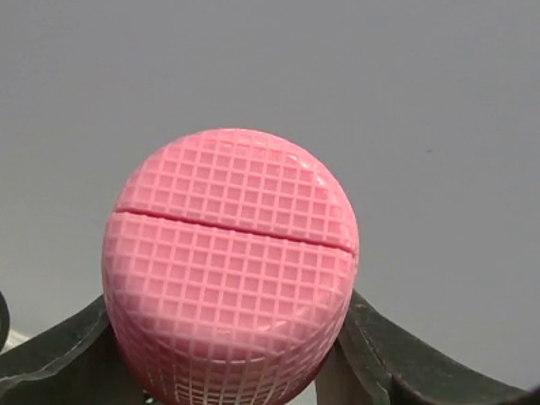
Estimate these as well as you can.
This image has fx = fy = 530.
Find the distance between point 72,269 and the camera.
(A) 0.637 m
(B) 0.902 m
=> A
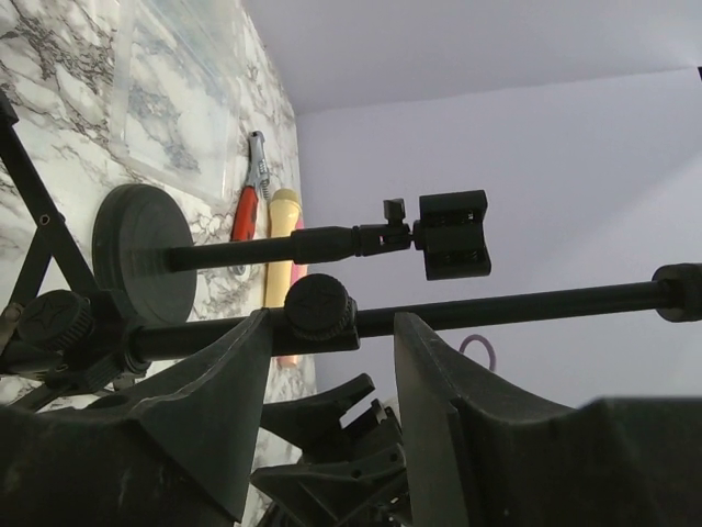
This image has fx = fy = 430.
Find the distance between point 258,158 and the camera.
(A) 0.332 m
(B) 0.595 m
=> B
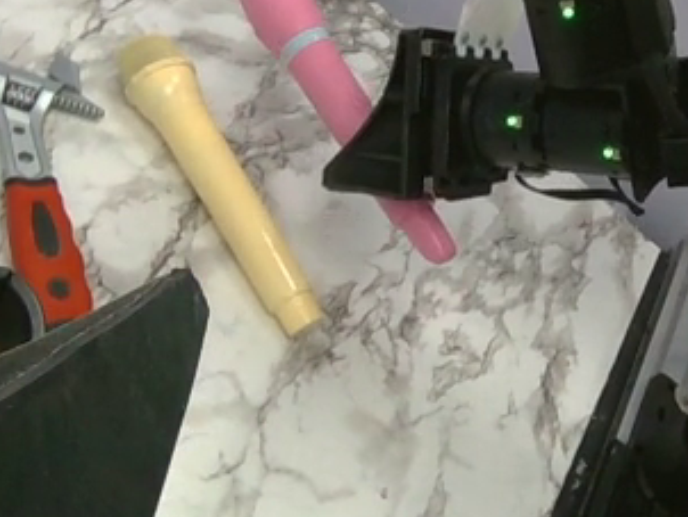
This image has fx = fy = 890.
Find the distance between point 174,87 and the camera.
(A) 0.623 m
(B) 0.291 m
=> A
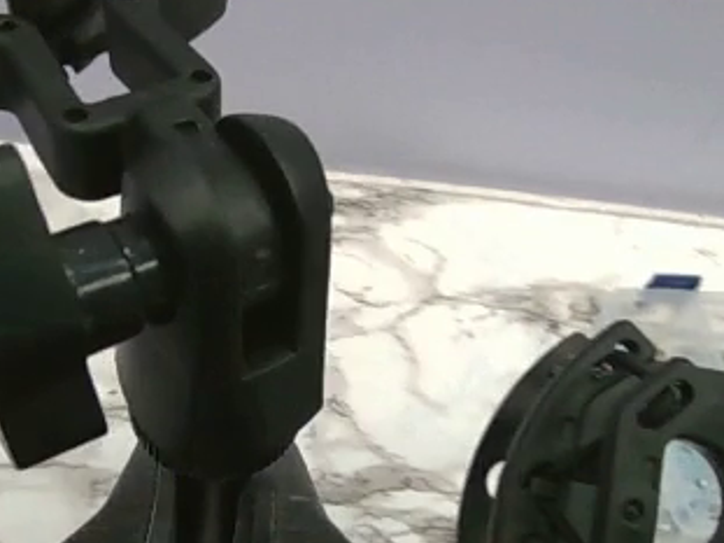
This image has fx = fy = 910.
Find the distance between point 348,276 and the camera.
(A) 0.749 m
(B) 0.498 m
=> B
